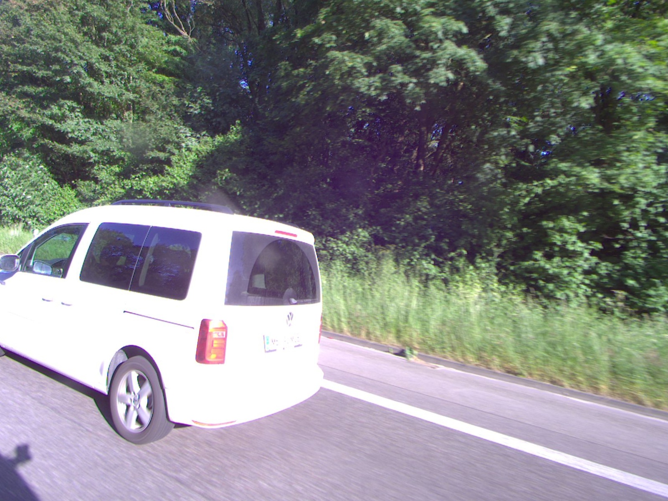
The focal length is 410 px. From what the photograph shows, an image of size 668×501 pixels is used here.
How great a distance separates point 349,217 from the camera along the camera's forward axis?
43.3ft

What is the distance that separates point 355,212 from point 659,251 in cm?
761

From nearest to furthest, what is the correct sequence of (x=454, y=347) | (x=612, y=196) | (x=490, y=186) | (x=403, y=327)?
(x=454, y=347)
(x=403, y=327)
(x=612, y=196)
(x=490, y=186)

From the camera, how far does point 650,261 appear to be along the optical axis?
369 inches

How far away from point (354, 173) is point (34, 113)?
17069 mm

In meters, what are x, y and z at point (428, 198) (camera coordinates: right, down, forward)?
(2.77, -1.46, 12.34)

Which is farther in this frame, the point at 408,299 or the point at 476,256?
the point at 476,256

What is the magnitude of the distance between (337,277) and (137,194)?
17.8m

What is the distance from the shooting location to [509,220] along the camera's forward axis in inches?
410

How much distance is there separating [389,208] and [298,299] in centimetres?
1163

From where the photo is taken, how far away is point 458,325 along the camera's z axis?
8.17 metres

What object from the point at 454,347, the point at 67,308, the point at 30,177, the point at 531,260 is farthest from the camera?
the point at 30,177

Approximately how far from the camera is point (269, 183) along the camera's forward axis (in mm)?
14600

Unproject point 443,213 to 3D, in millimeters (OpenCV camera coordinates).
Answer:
(3046, -983, 11748)

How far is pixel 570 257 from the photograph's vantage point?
440 inches

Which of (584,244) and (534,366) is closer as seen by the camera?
(534,366)

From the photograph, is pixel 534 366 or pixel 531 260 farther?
pixel 531 260

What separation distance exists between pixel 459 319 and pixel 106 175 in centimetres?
1693

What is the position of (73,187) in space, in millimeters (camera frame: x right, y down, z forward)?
(-15695, -3652, 24201)

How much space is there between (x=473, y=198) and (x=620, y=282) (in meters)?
3.77

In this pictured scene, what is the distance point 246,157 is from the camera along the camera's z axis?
15.2 m

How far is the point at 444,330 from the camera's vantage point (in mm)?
8071

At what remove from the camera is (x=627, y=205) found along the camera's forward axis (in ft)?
30.4
